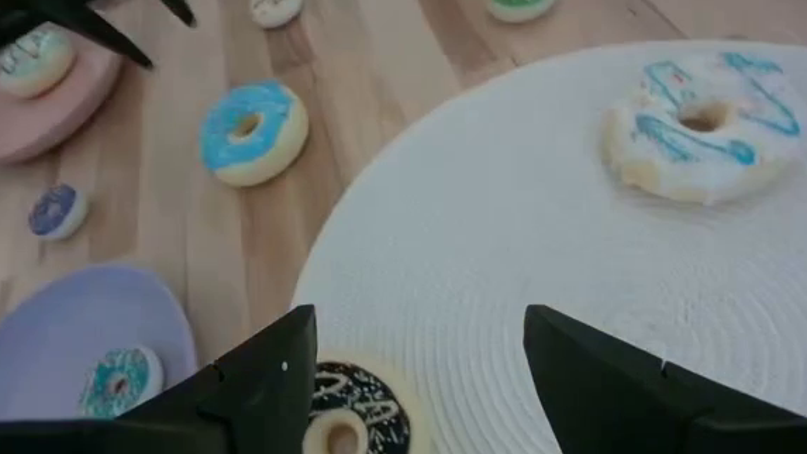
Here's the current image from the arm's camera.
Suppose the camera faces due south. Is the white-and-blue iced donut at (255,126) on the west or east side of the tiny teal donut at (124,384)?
West.

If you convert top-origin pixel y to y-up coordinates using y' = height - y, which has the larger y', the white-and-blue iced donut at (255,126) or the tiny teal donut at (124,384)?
The white-and-blue iced donut.

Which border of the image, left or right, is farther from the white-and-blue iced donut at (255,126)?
Right.

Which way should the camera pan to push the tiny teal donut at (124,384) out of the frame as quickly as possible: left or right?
Right.

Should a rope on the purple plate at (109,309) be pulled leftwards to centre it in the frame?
No.

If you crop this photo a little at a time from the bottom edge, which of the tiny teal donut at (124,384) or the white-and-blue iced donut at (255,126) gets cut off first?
The tiny teal donut.

